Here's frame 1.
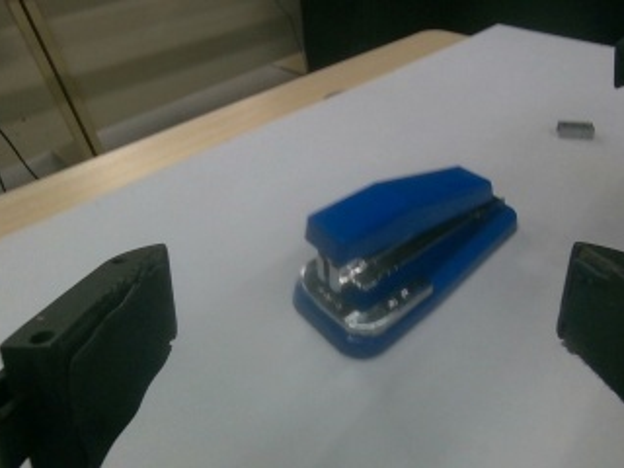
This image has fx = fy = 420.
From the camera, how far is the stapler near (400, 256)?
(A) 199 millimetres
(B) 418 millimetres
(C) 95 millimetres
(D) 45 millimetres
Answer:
A
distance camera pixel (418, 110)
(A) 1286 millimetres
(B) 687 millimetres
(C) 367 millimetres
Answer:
C
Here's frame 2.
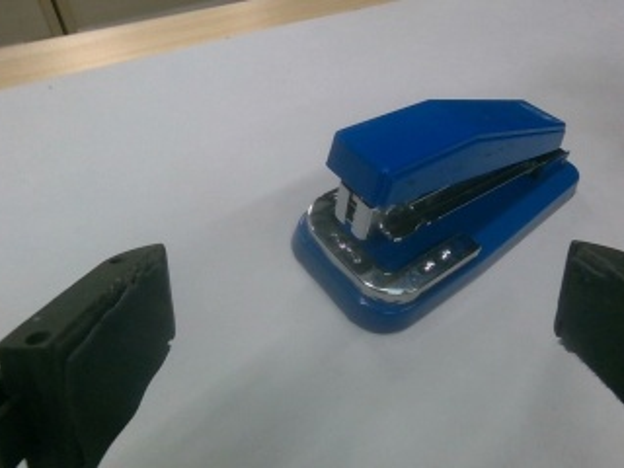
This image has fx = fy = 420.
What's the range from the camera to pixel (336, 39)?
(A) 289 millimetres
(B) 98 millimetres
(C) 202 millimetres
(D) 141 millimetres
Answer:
A
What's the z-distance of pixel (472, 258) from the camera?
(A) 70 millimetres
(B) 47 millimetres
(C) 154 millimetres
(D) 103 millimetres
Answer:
C
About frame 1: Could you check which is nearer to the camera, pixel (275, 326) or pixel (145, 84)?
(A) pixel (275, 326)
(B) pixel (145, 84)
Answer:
A
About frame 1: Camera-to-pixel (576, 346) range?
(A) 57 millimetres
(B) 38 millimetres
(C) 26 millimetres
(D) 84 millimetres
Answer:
D
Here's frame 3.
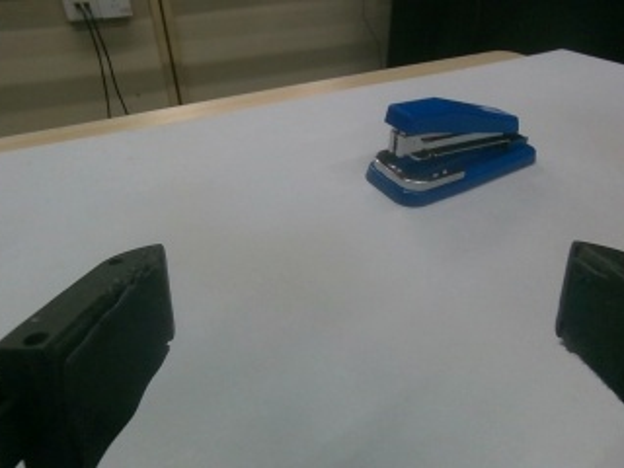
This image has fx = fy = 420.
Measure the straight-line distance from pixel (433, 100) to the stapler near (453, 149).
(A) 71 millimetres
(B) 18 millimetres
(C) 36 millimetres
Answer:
C
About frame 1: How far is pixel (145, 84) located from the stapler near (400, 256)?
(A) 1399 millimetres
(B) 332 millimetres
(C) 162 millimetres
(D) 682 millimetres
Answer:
A
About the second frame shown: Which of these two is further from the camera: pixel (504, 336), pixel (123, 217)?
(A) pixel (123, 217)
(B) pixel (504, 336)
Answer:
A
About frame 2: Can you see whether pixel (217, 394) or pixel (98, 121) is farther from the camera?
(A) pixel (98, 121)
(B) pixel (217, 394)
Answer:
A
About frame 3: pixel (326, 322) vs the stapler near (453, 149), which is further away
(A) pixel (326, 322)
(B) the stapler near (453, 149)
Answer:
B
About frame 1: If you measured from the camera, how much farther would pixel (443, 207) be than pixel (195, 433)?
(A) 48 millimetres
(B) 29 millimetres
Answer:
B
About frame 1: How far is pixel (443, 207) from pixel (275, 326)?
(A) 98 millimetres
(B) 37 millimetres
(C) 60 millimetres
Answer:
A
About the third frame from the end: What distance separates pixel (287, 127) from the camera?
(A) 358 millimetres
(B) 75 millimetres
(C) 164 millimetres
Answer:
A
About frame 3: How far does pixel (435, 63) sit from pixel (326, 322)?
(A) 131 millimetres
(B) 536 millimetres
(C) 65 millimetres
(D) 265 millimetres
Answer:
B
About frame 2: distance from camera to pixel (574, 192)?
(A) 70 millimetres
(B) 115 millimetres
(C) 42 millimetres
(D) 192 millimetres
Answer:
D
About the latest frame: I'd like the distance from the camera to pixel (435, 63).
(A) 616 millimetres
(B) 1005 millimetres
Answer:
A
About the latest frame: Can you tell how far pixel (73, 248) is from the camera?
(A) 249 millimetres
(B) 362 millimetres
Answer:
A
